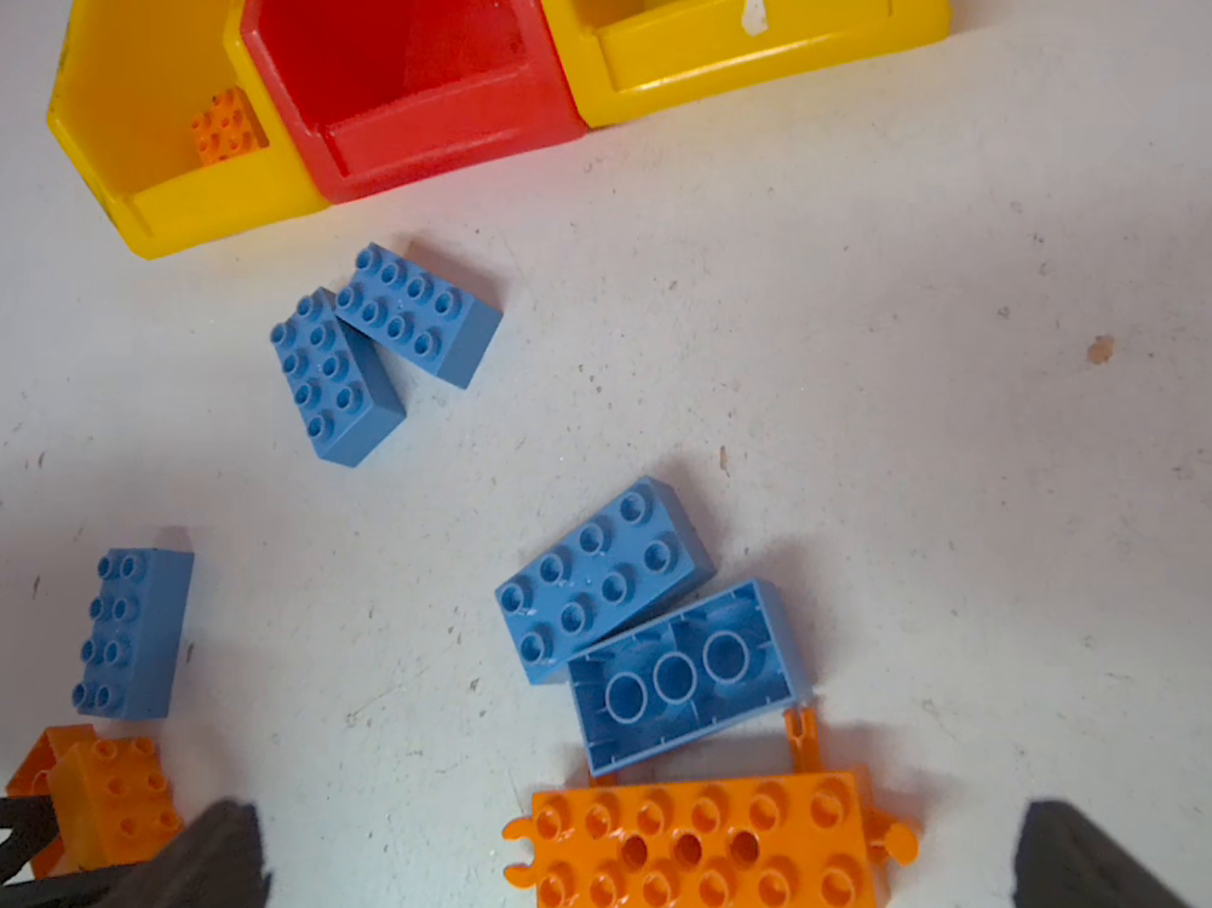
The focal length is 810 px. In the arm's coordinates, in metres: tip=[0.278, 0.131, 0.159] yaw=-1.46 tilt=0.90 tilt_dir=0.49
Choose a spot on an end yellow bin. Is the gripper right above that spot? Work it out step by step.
End yellow bin: at (154, 50)
Spot straight below the gripper: (862, 773)
Error right in the image ≈ -0.309 m
Error up in the image ≈ 0.293 m
Image right, in the arm's axes = (cos(yaw), sin(yaw)) = (cos(-1.46), sin(-1.46)) = (0.111, -0.994)
Image up, in the arm's axes = (-sin(yaw), cos(yaw)) = (0.994, 0.111)
Move = error right × image right + error up × image up = -0.309 × (0.111, -0.994) + 0.293 × (0.994, 0.111) = (0.257, 0.340) m
Target = tip + move = (0.278, 0.131) + (0.257, 0.340) = (0.535, 0.471) m
Length of the move = √(0.257² + 0.340²) = 0.426 m
Lined up (within 0.02 m)? 0.426 ≥ 0.02, so no
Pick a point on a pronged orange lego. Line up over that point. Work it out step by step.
Pronged orange lego: at (711, 852)
Spot straight below the gripper: (862, 773)
Error right in the image ≈ -0.039 m
Error up in the image ≈ -0.020 m
Image right, in the arm's axes = (cos(yaw), sin(yaw)) = (cos(-1.46), sin(-1.46)) = (0.111, -0.994)
Image up, in the arm's axes = (-sin(yaw), cos(yaw)) = (0.994, 0.111)
Move = error right × image right + error up × image up = -0.039 × (0.111, -0.994) + (-0.020) × (0.994, 0.111) = (-0.024, 0.037) m
Target = tip + move = (0.278, 0.131) + (-0.024, 0.037) = (0.254, 0.168) m
Length of the move = √((-0.024)² + 0.037²) = 0.044 m
Lined up already (within 0.02 m)? 0.044 ≥ 0.02, so no
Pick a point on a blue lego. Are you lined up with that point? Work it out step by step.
Blue lego: at (630, 559)
Spot straight below the gripper: (862, 773)
Error right in the image ≈ -0.063 m
Error up in the image ≈ 0.053 m
Image right, in the arm's axes = (cos(yaw), sin(yaw)) = (cos(-1.46), sin(-1.46)) = (0.111, -0.994)
Image up, in the arm's axes = (-sin(yaw), cos(yaw)) = (0.994, 0.111)
Move = error right × image right + error up × image up = -0.063 × (0.111, -0.994) + 0.053 × (0.994, 0.111) = (0.046, 0.069) m
Target = tip + move = (0.278, 0.131) + (0.046, 0.069) = (0.324, 0.200) m
Length of the move = √(0.046² + 0.069²) = 0.083 m
Lined up (within 0.02 m)? 0.083 ≥ 0.02, so no
